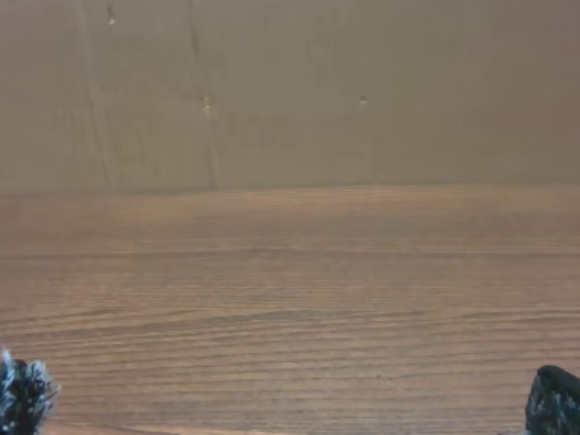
Depth of point 483,172 from the viewer (millimetres)? Just the number. 605
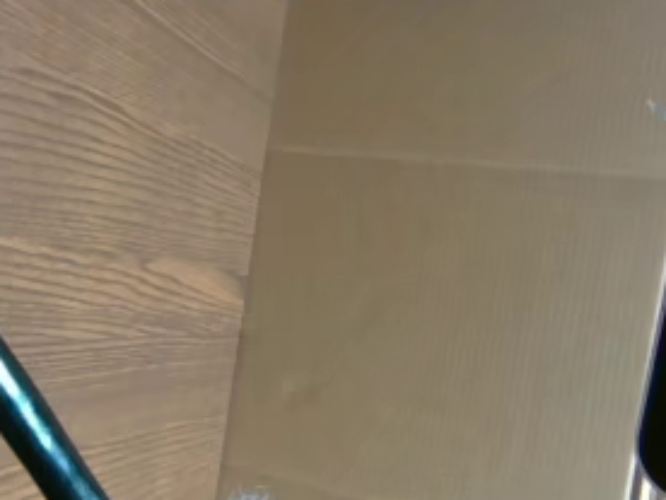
Depth of point 341,474 from the viewer (millimetres)? Just the number. 888
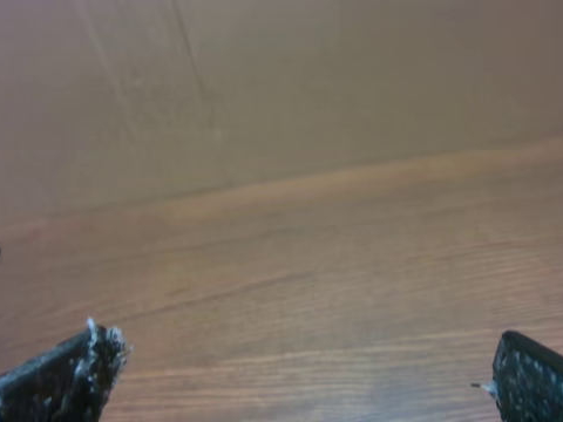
Depth of point 406,405 from the viewer (millimetres)? Just the number. 336
